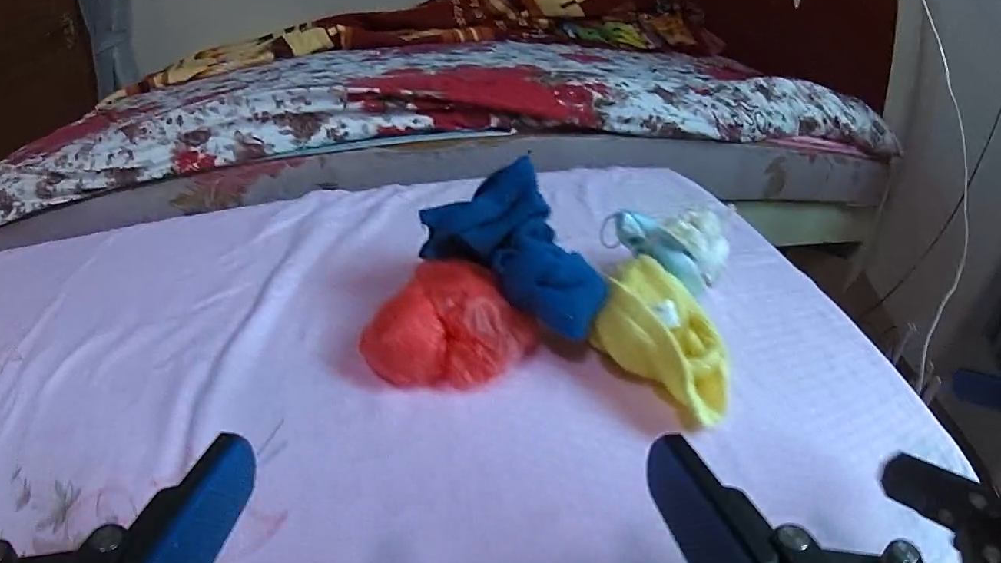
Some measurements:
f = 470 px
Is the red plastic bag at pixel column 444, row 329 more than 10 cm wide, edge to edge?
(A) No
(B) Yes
A
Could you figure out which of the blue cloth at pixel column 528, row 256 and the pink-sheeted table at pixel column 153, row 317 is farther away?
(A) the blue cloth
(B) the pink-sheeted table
B
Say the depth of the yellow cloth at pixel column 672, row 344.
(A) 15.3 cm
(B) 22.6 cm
B
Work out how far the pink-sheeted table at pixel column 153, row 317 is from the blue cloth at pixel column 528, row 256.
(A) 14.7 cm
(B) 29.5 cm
B
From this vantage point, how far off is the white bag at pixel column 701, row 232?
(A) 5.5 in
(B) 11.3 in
B
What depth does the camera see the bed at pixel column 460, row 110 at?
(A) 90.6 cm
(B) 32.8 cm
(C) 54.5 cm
C
